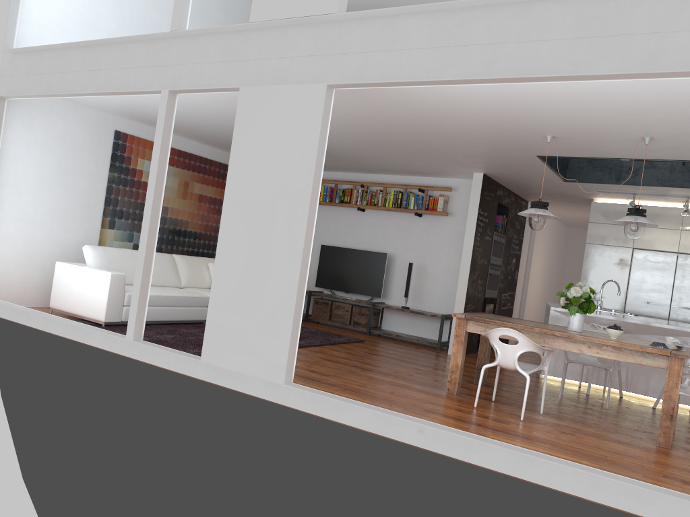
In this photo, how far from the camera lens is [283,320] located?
4151 millimetres

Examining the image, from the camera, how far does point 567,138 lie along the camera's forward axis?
5.62 metres

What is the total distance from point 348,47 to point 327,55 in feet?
0.57

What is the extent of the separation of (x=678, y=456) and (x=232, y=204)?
12.3ft

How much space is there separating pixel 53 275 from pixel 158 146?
3.26m

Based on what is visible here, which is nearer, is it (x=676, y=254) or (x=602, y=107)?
(x=602, y=107)

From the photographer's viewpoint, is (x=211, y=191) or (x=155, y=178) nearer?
(x=155, y=178)

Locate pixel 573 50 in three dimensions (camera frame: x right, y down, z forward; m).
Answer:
(1.29, -1.18, 3.38)

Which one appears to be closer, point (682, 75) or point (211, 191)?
point (682, 75)

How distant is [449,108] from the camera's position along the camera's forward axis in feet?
17.0

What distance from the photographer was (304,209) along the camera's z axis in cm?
413

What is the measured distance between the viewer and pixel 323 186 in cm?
984

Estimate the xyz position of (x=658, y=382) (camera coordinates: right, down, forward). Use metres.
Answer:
(3.44, 1.36, 6.55)

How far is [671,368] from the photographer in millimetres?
4582

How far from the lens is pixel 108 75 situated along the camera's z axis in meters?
5.49

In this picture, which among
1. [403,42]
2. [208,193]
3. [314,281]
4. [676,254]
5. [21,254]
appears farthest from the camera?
[314,281]

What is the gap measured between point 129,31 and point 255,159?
4546 millimetres

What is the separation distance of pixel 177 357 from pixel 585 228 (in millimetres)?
10712

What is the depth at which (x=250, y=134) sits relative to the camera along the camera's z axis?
175 inches

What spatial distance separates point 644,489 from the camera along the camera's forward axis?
2.95 meters

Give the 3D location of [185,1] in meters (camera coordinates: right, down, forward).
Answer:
(-1.32, -2.13, 4.96)

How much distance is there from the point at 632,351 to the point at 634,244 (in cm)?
425

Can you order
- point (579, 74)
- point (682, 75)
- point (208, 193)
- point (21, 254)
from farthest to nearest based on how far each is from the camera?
point (208, 193), point (21, 254), point (579, 74), point (682, 75)
